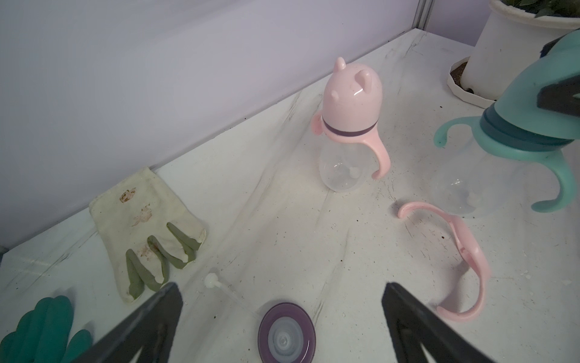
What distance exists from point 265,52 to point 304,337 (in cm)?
49.1

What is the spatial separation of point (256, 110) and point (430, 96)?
0.40 metres

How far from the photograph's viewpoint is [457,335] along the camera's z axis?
0.207ft

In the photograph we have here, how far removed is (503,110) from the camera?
0.634 feet

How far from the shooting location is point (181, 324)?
0.28 m

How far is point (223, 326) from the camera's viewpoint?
0.875 ft

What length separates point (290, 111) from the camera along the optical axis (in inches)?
19.21

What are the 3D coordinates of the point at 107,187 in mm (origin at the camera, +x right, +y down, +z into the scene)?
(-391, 18, 449)

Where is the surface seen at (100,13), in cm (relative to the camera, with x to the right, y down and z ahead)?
(-26.7, -22.5, 29.5)

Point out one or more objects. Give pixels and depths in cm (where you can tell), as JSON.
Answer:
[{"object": "purple nipple collar", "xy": [286, 333], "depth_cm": 22.9}, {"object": "loose pink handle ring", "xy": [464, 251]}, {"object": "mint bottle", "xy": [517, 132], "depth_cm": 18.6}, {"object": "thin straw", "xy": [216, 283], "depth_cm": 28.7}]

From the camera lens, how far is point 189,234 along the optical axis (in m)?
0.33

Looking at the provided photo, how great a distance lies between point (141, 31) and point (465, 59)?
661 millimetres

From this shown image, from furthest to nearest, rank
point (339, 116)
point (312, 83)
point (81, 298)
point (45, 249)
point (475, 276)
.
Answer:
point (312, 83), point (45, 249), point (81, 298), point (475, 276), point (339, 116)

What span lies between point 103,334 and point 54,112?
13.15 inches

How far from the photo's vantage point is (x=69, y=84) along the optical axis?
0.32 metres

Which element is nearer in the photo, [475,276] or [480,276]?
[480,276]

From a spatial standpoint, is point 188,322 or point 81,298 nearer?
point 188,322

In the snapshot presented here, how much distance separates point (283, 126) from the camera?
1.514 ft
